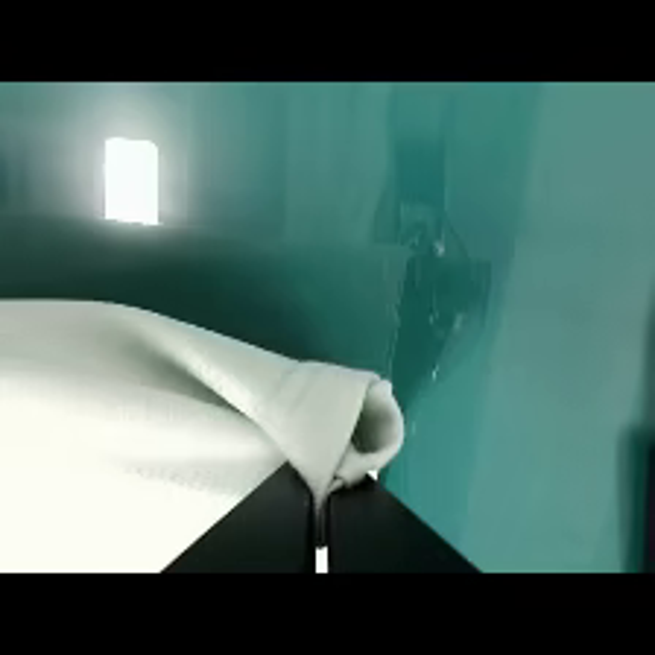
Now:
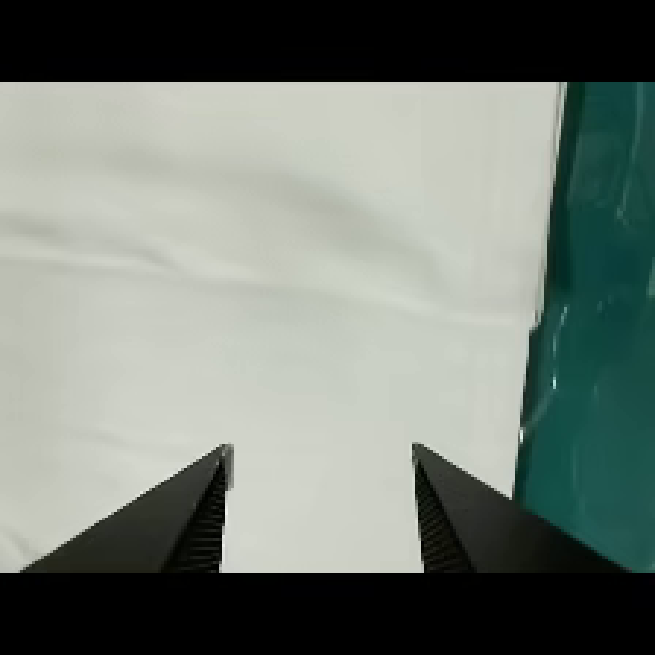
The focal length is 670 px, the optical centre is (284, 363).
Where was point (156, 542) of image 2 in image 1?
on the gripper
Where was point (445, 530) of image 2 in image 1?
on the gripper
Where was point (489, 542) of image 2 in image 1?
on the gripper
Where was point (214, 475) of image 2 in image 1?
on the gripper
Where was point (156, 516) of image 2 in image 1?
on the gripper
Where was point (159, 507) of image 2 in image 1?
on the gripper
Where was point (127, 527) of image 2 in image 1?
on the gripper
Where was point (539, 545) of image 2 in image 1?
on the gripper
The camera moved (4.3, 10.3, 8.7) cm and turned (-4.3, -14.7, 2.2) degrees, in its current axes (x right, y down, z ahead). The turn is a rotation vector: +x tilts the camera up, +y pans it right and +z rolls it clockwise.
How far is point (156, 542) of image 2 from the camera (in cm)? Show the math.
Match in image 1: it moves with the camera, so can't triangulate
Depth ~ 11.5 cm
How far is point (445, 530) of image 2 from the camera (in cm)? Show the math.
Match in image 1: it moves with the camera, so can't triangulate
Depth ~ 13.5 cm
